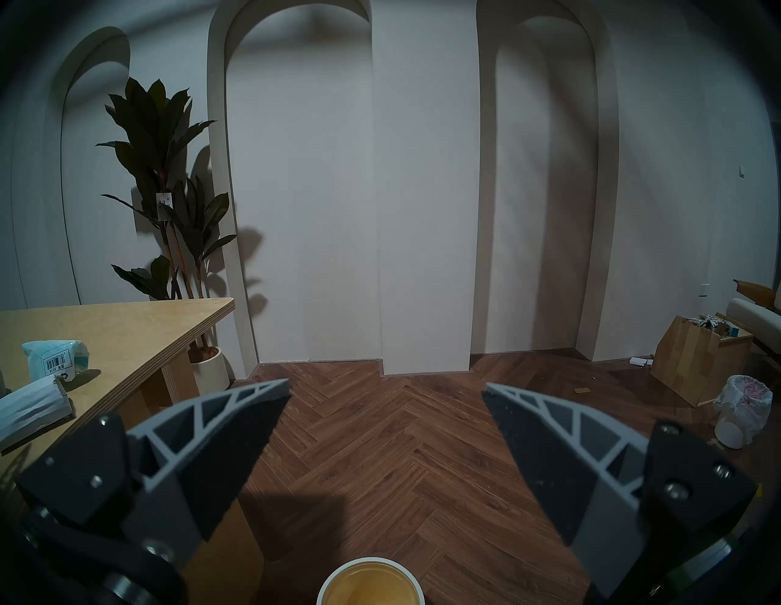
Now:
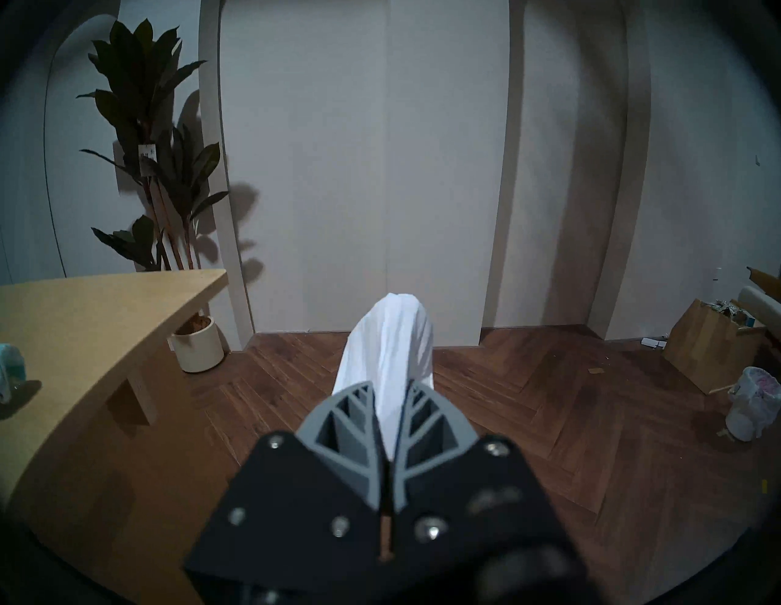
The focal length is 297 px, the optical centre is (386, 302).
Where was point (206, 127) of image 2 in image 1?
[216, 177]
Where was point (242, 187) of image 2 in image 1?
[248, 230]
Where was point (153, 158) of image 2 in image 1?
[169, 205]
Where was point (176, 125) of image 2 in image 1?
[189, 176]
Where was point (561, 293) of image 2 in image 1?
[547, 318]
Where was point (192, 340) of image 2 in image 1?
[201, 368]
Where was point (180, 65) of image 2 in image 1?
[191, 122]
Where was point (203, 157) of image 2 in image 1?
[214, 205]
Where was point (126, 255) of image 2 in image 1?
[143, 290]
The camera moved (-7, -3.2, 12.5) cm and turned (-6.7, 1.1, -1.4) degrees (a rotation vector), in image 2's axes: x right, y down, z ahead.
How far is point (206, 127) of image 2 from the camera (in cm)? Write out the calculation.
In image 1: (216, 177)
Lens distortion: too large to triangulate
Estimated depth: about 115.0 cm
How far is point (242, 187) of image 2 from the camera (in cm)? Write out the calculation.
In image 1: (248, 230)
Lens distortion: small
Corrected for the turn = (248, 230) rotated by (6.7, -1.1, 1.4) degrees = (238, 187)
Shift in x = 238 - 242 = -4 px, too small to triangulate
Estimated depth: about 140.9 cm
